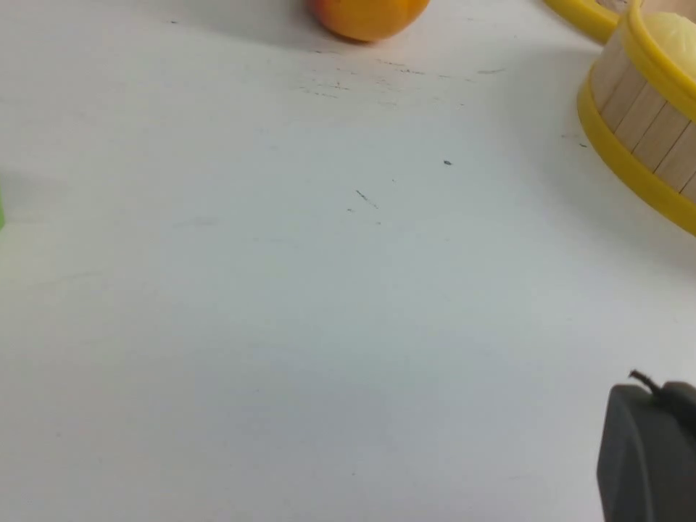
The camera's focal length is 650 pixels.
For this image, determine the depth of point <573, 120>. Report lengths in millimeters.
I'd say 408 mm.
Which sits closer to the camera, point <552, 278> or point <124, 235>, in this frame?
Point <124, 235> is nearer.
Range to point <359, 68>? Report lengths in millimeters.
Estimated at 383 mm.
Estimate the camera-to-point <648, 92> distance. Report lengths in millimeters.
Its depth is about 353 mm.
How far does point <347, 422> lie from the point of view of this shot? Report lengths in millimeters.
Depth: 225 mm.
